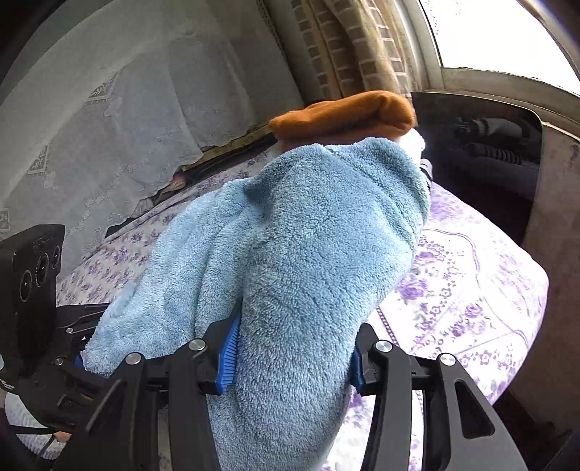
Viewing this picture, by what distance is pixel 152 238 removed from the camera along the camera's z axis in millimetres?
590

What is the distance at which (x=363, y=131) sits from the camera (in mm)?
189

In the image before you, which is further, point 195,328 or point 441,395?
point 195,328

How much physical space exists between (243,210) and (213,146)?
71.8 cm

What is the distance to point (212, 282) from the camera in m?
0.128

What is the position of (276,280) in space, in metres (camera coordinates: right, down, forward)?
(-0.006, 0.015, 0.098)

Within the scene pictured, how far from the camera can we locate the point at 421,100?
40.6cm

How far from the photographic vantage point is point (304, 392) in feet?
0.243

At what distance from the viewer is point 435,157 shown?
1.642 ft

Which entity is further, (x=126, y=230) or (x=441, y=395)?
(x=126, y=230)

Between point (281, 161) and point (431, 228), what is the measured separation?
0.247m

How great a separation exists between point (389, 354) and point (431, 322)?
0.149 m

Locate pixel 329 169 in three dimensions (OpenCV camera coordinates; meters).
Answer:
(0.022, -0.045, 0.123)

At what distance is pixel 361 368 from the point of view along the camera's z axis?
7.2cm

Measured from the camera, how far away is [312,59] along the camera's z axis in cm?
44.2

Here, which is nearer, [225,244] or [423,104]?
[225,244]

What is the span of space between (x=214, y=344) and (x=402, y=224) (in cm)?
11.3
